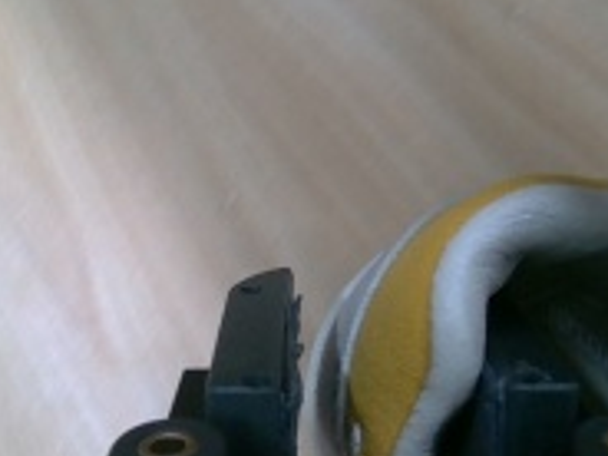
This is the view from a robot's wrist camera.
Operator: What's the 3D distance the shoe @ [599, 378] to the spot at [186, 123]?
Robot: ~0.100 m
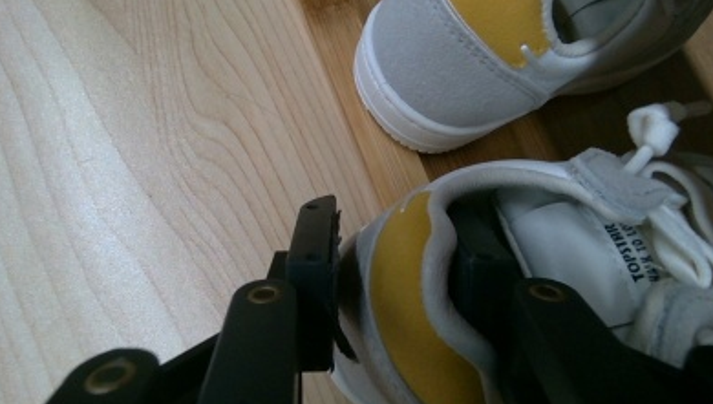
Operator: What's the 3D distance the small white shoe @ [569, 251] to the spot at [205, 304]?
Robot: ~0.115 m
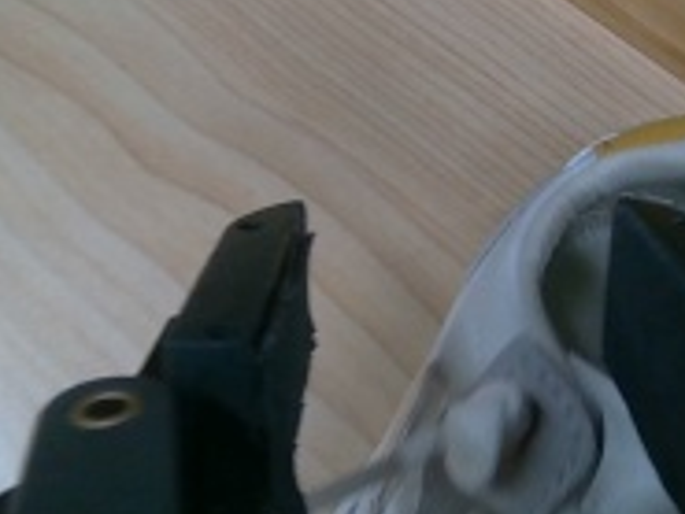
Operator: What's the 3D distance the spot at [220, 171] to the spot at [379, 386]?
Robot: ~0.061 m
